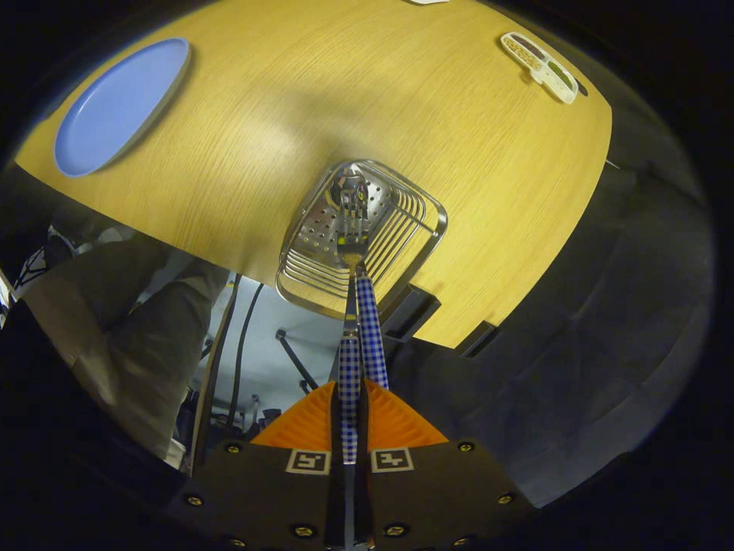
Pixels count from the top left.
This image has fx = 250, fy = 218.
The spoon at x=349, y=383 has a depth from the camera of 12.4 centimetres.
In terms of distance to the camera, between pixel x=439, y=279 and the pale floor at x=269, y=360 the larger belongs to the pale floor at x=269, y=360.
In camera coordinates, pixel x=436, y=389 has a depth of 58.5 centimetres.
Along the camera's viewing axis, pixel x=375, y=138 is 19.0 centimetres out.
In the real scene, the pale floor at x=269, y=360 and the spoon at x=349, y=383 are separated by 117.4 centimetres, point to point.
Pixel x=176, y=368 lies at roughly 32.2 centimetres from the camera.
